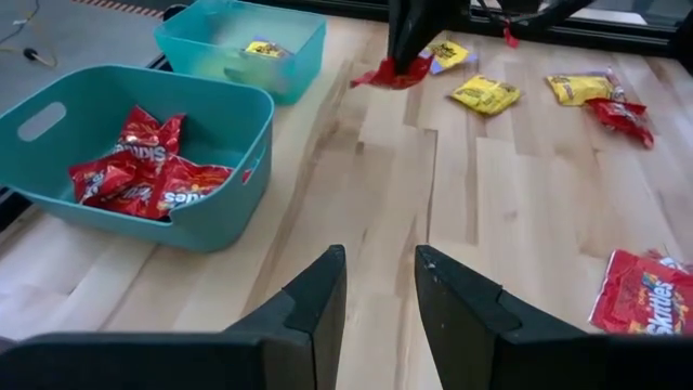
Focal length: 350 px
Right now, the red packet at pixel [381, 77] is 24.1 cm from the gripper tips.
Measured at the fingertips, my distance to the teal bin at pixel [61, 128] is 35.1 cm.
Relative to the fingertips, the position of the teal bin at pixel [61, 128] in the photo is higher.
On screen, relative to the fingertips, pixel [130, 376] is lower.
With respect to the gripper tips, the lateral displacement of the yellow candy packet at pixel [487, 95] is 16.3 cm right.
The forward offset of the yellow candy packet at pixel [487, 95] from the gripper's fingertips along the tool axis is 36.2 cm.
